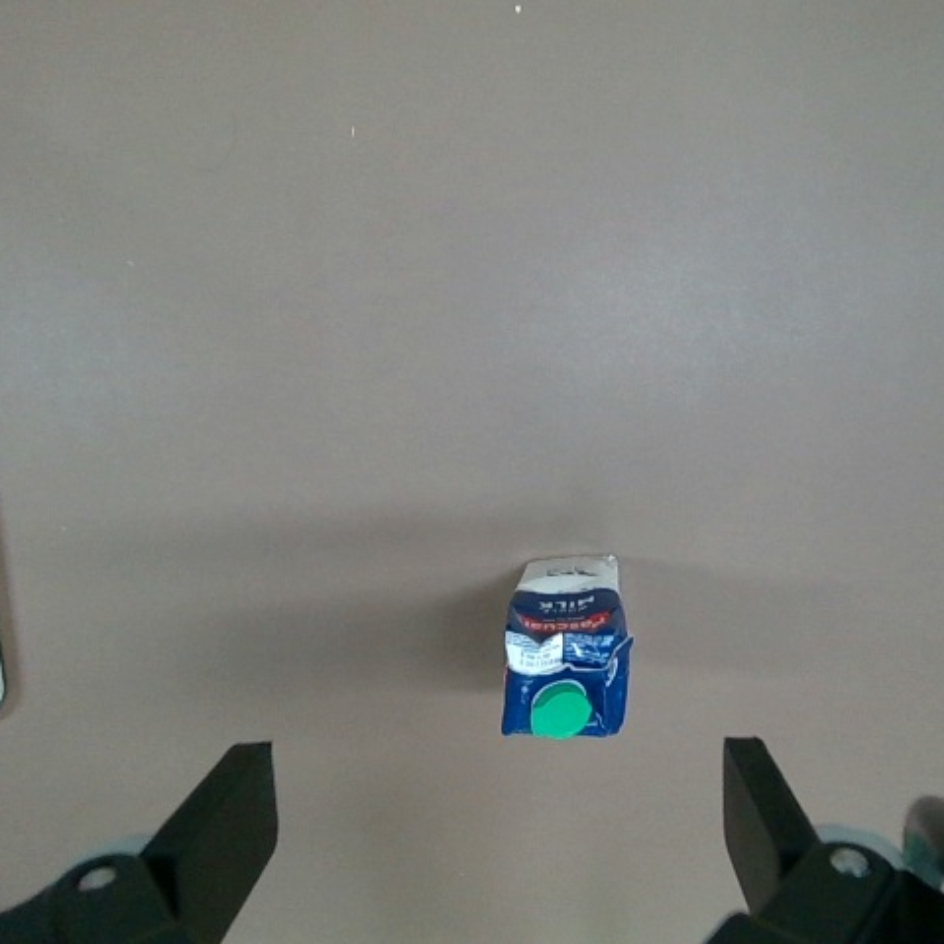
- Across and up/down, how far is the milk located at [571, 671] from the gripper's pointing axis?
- 1.0 inches to the right, 3.2 inches down
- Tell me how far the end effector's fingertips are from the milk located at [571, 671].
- 10.5 inches
